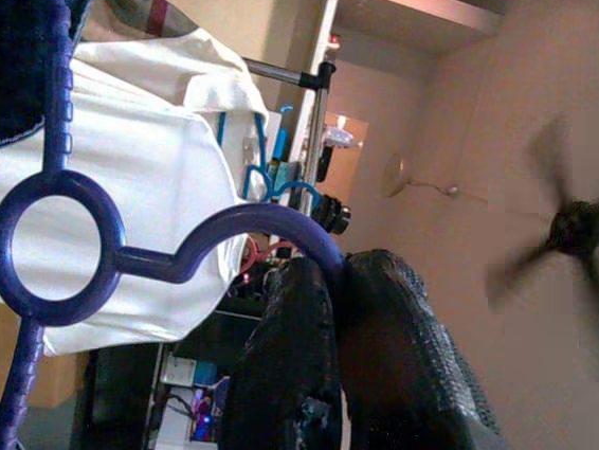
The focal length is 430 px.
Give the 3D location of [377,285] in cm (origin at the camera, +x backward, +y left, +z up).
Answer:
(-7.7, -1.4, -1.1)

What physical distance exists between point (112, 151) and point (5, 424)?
0.43 m

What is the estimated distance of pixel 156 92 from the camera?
1.685ft

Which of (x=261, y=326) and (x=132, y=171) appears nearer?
(x=261, y=326)

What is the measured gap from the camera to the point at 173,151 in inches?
19.81

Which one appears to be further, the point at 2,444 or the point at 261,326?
the point at 2,444

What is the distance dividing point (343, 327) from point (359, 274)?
0.034 ft

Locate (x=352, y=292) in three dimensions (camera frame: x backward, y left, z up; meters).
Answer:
(-0.082, -0.010, -0.013)

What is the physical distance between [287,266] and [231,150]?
52.4cm

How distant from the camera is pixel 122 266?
9.4cm

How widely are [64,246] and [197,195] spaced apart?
0.585ft

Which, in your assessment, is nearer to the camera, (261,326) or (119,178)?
(261,326)

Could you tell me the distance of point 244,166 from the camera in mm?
612

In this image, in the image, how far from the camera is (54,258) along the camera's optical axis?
0.53m

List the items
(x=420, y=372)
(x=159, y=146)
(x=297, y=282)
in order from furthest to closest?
(x=159, y=146), (x=297, y=282), (x=420, y=372)

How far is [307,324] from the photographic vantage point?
0.07m

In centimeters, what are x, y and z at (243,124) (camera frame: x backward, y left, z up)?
(-57.6, 7.6, 13.6)

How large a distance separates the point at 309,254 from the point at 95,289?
5.0 cm

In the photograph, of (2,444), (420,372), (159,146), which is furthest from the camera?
(159,146)

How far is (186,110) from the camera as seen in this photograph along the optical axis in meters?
0.51

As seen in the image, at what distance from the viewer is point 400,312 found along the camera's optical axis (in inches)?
2.72

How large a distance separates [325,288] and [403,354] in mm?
22

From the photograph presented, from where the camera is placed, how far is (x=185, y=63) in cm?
50.5
